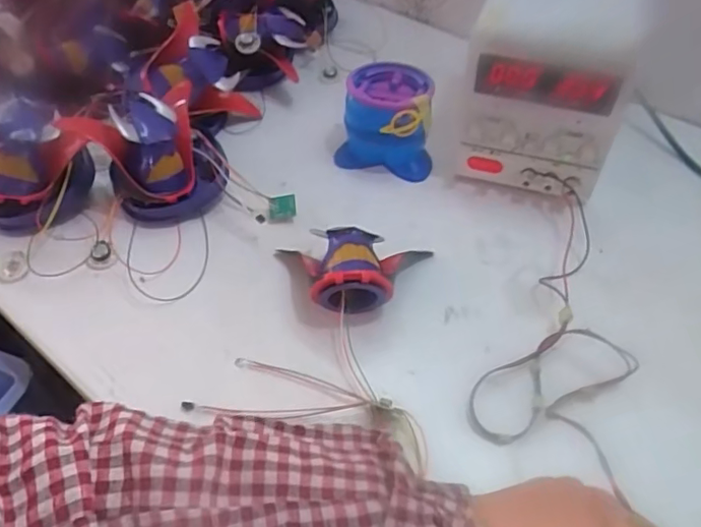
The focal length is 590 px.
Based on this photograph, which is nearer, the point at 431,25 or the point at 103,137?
the point at 103,137

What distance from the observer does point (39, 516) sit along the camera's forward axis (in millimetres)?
240

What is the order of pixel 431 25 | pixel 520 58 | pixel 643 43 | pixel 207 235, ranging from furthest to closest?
pixel 431 25, pixel 643 43, pixel 207 235, pixel 520 58

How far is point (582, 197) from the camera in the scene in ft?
1.720

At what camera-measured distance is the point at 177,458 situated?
0.267 m

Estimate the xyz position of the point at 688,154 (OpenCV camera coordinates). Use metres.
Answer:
(0.335, -0.108, 0.581)

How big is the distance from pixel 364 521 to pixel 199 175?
368mm

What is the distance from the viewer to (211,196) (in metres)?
0.533

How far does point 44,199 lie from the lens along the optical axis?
0.508m

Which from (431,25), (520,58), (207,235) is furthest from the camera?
(431,25)

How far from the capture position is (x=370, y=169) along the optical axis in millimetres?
581

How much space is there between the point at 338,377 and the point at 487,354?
110 mm

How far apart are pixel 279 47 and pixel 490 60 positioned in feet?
0.868

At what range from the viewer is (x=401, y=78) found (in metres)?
0.549

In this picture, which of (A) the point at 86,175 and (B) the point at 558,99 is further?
(A) the point at 86,175

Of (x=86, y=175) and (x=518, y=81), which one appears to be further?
(x=86, y=175)

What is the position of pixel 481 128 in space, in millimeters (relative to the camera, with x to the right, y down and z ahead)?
(112, -116, 503)

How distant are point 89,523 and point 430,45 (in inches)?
27.02

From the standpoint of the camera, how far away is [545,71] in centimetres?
46.9

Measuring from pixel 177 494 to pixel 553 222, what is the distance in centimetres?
38.1

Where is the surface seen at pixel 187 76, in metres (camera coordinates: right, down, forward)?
(-0.156, -0.179, 0.562)

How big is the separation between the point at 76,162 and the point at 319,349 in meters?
0.291

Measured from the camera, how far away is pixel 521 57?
465 mm
